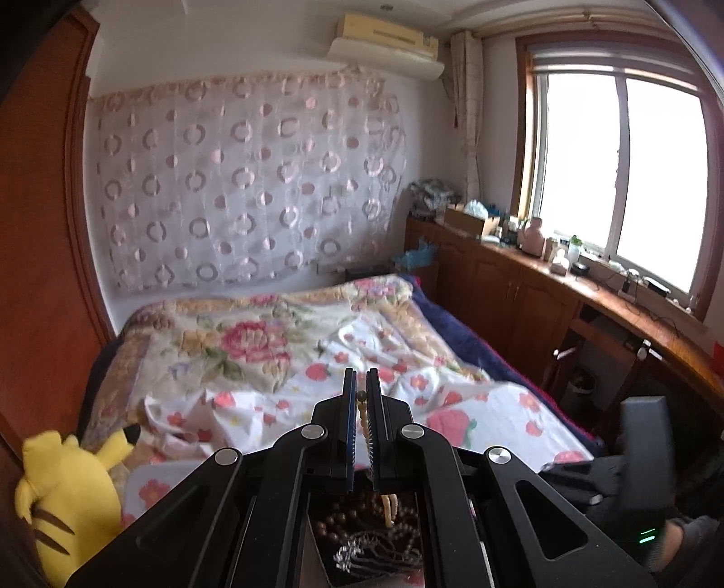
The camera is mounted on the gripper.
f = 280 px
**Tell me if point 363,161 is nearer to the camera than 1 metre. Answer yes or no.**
No

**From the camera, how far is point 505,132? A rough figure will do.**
1.5 metres

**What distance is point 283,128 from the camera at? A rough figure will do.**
1.5 metres

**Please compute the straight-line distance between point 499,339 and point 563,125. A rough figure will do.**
1.6 metres

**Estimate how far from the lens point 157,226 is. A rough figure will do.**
1.5 metres

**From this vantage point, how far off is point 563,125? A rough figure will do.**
1.2 metres

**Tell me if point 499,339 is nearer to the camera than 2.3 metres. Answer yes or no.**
Yes

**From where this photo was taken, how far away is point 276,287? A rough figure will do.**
2.0 metres

